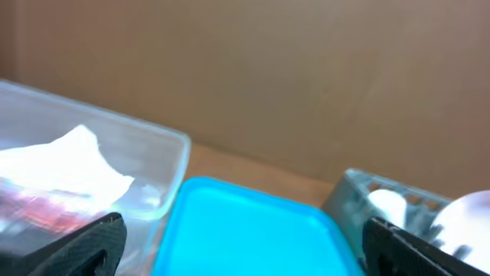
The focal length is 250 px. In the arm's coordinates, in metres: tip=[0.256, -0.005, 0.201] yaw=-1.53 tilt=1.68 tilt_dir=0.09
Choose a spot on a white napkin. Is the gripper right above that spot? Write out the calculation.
White napkin: pixel (63, 165)
Where the gripper would land: below the picture
Gap right in the picture ≈ -0.191 m
Gap up in the picture ≈ 0.205 m
Picture right, in the arm's axes = (cos(yaw), sin(yaw)) = (cos(-1.53), sin(-1.53)) = (0.041, -0.999)
Picture up, in the arm's axes = (-sin(yaw), cos(yaw)) = (0.999, 0.041)
Move = gap right * picture right + gap up * picture up = -0.191 * (0.041, -0.999) + 0.205 * (0.999, 0.041) = (0.197, 0.199) m
New position = tip + move = (0.256, -0.005) + (0.197, 0.199) = (0.453, 0.194) m
Length of the move = sqrt(0.197^2 + 0.199^2) = 0.280 m
Lined up (within 0.02 m)? 0.280 >= 0.02, so no
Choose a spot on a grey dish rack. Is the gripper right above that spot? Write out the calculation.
Grey dish rack: pixel (347, 206)
Where the gripper would land: below the picture
Gap right in the picture ≈ 0.264 m
Gap up in the picture ≈ 0.335 m
Picture right, in the arm's axes = (cos(yaw), sin(yaw)) = (cos(-1.53), sin(-1.53)) = (0.041, -0.999)
Picture up, in the arm's axes = (-sin(yaw), cos(yaw)) = (0.999, 0.041)
Move = gap right * picture right + gap up * picture up = 0.264 * (0.041, -0.999) + 0.335 * (0.999, 0.041) = (0.345, -0.250) m
New position = tip + move = (0.256, -0.005) + (0.345, -0.250) = (0.601, -0.255) m
Length of the move = sqrt(0.345^2 + (-0.250)^2) = 0.426 m
Lined up (within 0.02 m)? 0.426 >= 0.02, so no
